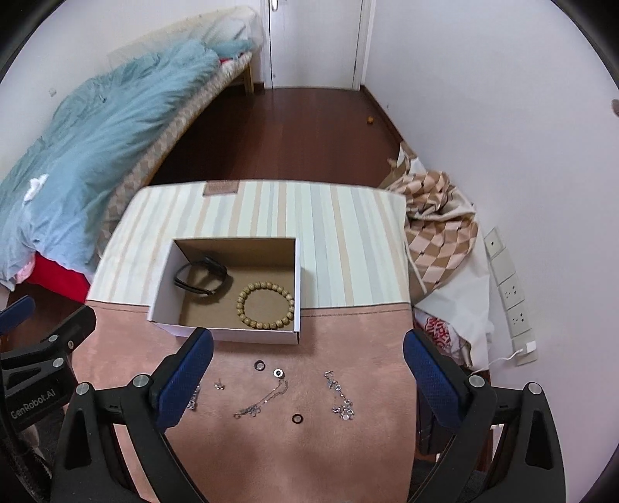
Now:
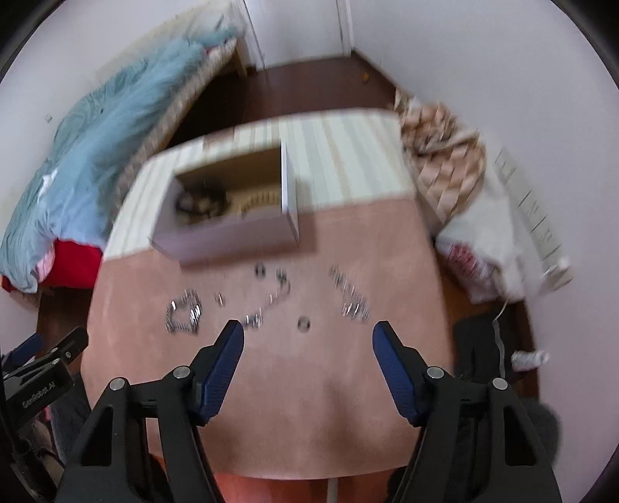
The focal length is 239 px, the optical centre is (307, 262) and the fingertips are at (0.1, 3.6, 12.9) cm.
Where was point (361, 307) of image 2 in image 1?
[348, 409]
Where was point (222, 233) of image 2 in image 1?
[225, 333]
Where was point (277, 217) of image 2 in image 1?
[287, 334]
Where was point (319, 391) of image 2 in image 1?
[306, 471]
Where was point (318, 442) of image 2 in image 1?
out of view
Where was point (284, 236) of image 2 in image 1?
[287, 340]
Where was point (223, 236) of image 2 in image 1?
[225, 334]
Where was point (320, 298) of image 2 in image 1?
[313, 397]
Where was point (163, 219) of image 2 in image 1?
[162, 298]
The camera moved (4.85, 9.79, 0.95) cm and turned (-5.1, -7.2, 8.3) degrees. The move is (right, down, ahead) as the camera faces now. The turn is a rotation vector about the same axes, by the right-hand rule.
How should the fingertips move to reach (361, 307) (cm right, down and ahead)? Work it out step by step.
In image 1: (348, 409)
Lens distortion: too large to triangulate
Estimated depth ≈ 24.6 cm
Right of the camera ≈ 5.7 cm
Down from the camera ≈ 4.7 cm
From the fingertips = (right, down, depth) − fingertips = (5.7, 4.7, 24.6) − (0.1, 3.6, 12.9) = (5.6, 1.1, 11.7) cm
Would closing now pinch that exact spot? no
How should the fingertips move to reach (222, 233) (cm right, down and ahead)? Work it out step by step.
In image 1: (225, 333)
Lens distortion: too large to triangulate
Estimated depth ≈ 25.2 cm
Right of the camera ≈ -9.5 cm
Down from the camera ≈ -3.2 cm
From the fingertips = (right, down, depth) − fingertips = (-9.5, -3.2, 25.2) − (0.1, 3.6, 12.9) = (-9.6, -6.8, 12.3) cm
Would closing now pinch that exact spot? no
